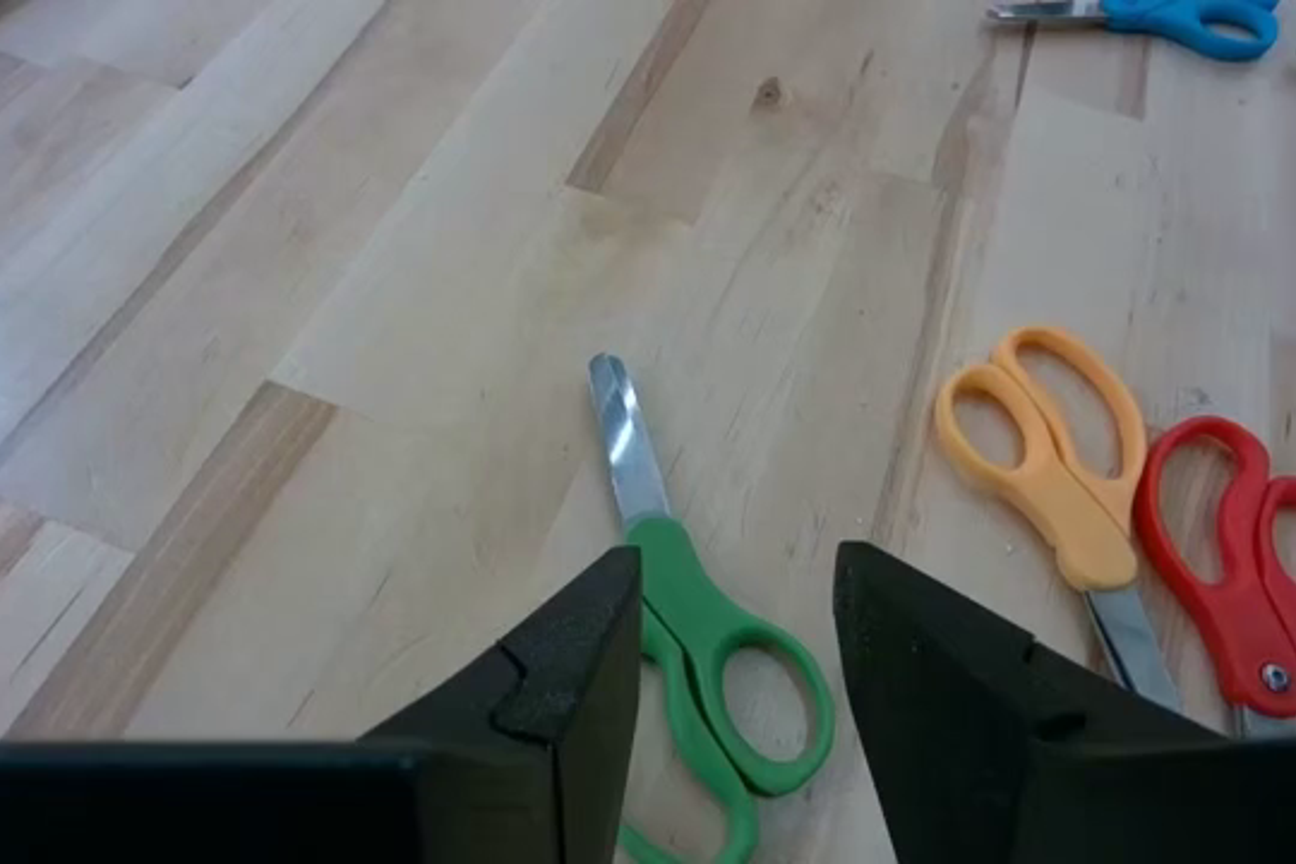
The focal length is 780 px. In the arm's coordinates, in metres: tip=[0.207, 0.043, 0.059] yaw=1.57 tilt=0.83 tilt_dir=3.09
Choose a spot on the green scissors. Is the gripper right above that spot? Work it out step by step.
Green scissors: pixel (711, 649)
Spot straight below the gripper: (698, 676)
Gap right in the image: about 0.003 m
Gap up in the image: about 0.006 m
Image right, in the arm's axes = (cos(yaw), sin(yaw)) = (cos(1.57), sin(1.57)) = (0.001, 1.000)
Image up, in the arm's axes = (-sin(yaw), cos(yaw)) = (-1.000, 0.001)
Move = gap right * image right + gap up * image up = 0.003 * (0.001, 1.000) + 0.006 * (-1.000, 0.001) = (-0.006, 0.003) m
New position = tip + move = (0.207, 0.043) + (-0.006, 0.003) = (0.201, 0.046) m
Length of the move = sqrt((-0.006)^2 + 0.003^2) = 0.007 m
Lined up (within 0.02 m)? 0.007 < 0.02, so yes
